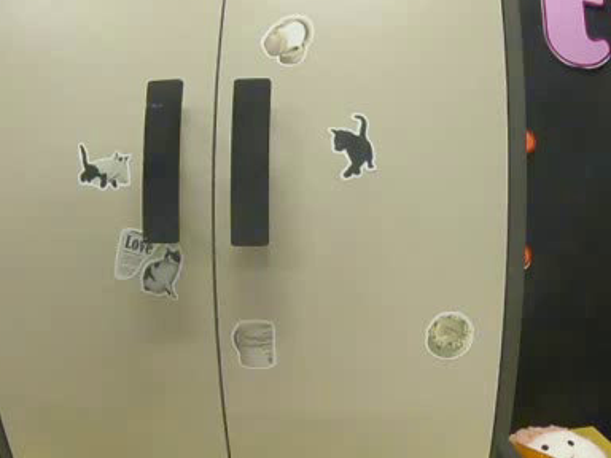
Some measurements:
Operator: Depth reading at the point at x=105, y=21? Roughly is fine.
Robot: It's 43 centimetres away.
Operator: Camera distance of the point at x=586, y=128? Roughly is fine.
Robot: I'd estimate 85 centimetres.
Operator: Estimate the camera's range to the point at x=153, y=46. Roughly is fine.
Robot: About 43 centimetres from the camera.
Operator: What's farther from the viewpoint: the point at x=578, y=24 or the point at x=373, y=129?
Robot: The point at x=578, y=24 is the more distant one.
